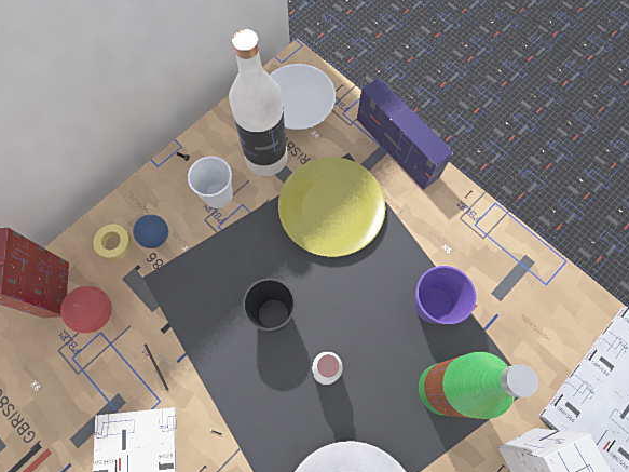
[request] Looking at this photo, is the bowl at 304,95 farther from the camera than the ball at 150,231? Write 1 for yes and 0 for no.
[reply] 1
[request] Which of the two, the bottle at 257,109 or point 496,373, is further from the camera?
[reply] The bottle at 257,109
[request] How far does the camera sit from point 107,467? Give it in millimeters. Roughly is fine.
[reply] Roughly 708 mm
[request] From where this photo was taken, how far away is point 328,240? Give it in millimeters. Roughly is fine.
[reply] Roughly 829 mm
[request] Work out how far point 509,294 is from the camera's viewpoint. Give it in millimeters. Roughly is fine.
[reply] Roughly 809 mm
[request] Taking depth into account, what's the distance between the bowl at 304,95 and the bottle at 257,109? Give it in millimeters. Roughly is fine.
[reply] Roughly 258 mm
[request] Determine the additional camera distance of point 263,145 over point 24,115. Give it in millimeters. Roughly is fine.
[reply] Roughly 112 mm
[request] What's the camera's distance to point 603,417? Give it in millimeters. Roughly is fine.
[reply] Roughly 733 mm
